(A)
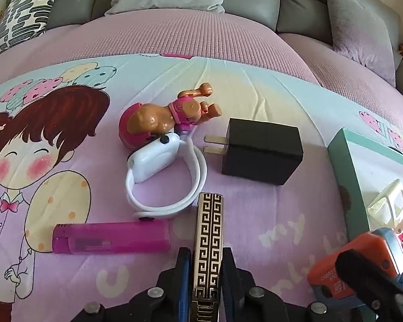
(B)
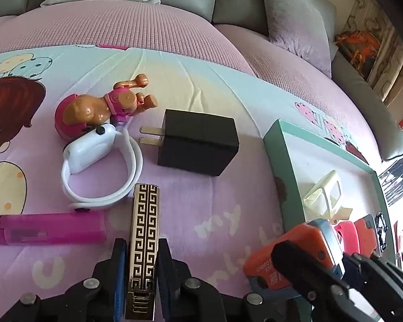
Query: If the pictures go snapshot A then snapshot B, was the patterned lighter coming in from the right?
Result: Yes.
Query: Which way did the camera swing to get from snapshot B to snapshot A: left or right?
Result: Left.
